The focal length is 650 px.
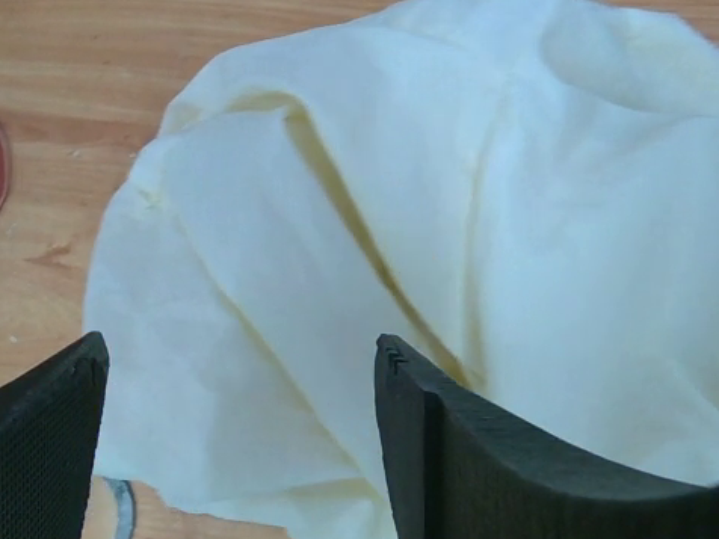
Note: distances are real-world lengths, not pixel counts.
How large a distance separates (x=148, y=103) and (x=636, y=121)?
0.688ft

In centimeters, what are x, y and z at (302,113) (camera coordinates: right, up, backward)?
(-1.9, 5.2, -21.6)

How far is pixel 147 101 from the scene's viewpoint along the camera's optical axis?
0.305m

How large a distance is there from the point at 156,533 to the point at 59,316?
0.112m

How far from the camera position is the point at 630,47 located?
0.875 ft

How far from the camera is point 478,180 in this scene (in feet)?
0.688

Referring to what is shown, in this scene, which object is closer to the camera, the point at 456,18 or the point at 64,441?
the point at 64,441

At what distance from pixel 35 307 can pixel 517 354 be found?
22.6 centimetres

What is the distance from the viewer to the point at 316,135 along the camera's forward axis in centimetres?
21.8

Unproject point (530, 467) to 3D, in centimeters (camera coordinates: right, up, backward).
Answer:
(2.0, -2.3, -7.9)

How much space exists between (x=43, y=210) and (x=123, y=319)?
0.136 metres

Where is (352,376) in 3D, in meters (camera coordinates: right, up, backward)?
(-0.003, -0.033, -0.204)

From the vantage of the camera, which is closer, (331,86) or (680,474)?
(680,474)

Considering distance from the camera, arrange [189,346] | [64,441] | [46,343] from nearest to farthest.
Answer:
[64,441] → [189,346] → [46,343]

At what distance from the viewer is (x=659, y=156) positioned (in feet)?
0.694

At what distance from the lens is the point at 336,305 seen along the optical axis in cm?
20.8

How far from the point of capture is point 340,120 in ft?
0.694

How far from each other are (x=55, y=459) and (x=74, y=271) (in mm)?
213

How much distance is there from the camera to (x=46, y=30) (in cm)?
30.9

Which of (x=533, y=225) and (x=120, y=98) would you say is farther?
(x=120, y=98)

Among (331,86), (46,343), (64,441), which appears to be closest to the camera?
(64,441)

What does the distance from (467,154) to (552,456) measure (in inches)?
5.55

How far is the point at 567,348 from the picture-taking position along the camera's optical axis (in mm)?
201
